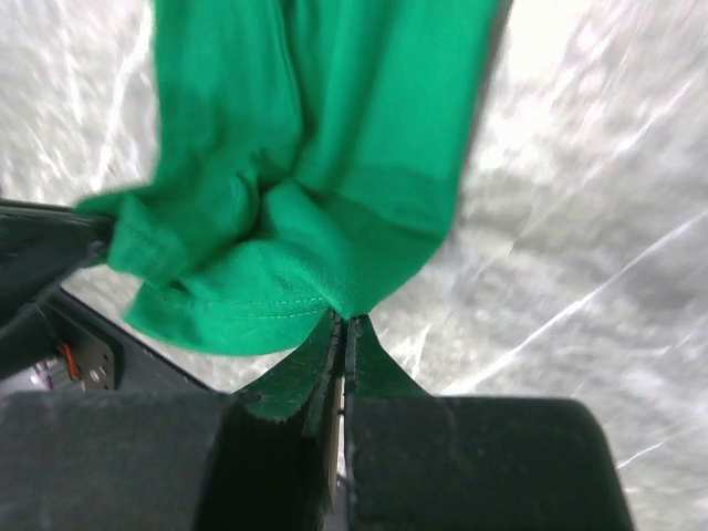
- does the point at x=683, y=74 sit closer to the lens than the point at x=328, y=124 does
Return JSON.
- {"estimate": true}
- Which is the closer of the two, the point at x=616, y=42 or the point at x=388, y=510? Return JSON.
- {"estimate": "point at x=388, y=510"}
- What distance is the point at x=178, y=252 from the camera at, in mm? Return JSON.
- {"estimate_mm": 217}
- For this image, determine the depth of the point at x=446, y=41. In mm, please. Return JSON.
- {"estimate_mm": 182}
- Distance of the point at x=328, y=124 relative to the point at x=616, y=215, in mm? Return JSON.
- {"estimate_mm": 136}
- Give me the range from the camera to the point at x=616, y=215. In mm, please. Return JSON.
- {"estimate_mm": 180}
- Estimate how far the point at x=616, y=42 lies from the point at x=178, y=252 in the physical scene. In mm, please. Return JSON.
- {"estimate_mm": 210}
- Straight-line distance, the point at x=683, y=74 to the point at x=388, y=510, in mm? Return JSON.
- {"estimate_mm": 191}
